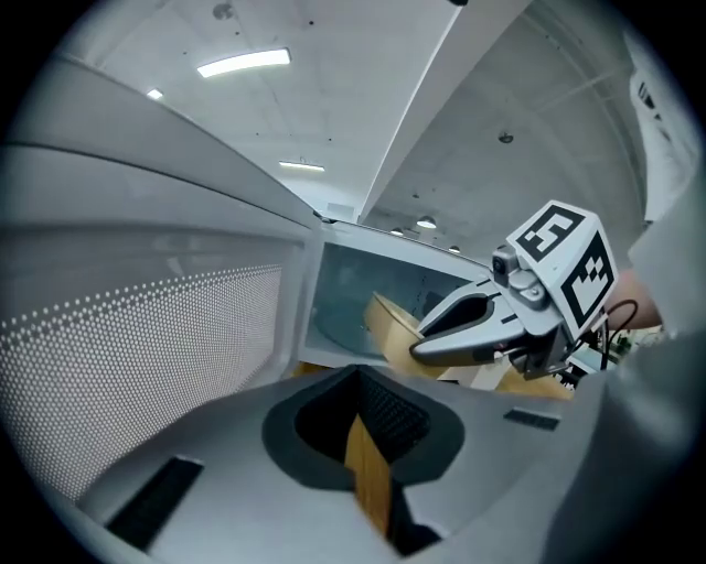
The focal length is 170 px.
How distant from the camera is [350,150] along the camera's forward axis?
3279mm

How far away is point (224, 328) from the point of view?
93mm

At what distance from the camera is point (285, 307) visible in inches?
6.95

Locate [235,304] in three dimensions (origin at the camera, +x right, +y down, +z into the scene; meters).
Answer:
(-0.080, 0.016, 0.101)

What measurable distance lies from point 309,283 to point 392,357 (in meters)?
0.14

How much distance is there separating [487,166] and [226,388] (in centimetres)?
388.9

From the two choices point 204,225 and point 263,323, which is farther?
point 263,323

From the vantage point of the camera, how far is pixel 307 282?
0.702ft

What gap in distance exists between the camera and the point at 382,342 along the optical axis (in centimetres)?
18.4

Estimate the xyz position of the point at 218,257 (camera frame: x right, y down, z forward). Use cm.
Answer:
(-7.0, -1.3, 7.4)

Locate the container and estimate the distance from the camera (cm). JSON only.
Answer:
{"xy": [391, 326], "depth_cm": 17.8}

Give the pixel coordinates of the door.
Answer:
(134,365)

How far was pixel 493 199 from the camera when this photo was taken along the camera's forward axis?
2.89m

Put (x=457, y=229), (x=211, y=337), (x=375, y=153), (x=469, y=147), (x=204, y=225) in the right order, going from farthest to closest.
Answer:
(x=457, y=229) > (x=375, y=153) > (x=469, y=147) > (x=211, y=337) > (x=204, y=225)

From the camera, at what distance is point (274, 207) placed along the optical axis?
99 millimetres

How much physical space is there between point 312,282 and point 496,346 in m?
0.22

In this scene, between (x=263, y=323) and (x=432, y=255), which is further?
(x=432, y=255)

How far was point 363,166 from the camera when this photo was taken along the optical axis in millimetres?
3760

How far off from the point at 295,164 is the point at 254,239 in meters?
4.98
